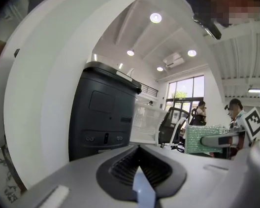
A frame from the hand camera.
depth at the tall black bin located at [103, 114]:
488 mm.
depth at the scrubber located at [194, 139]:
151 mm.
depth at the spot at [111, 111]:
519 mm.
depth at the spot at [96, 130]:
460 mm.
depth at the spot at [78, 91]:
420 mm.
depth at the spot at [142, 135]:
908 mm.
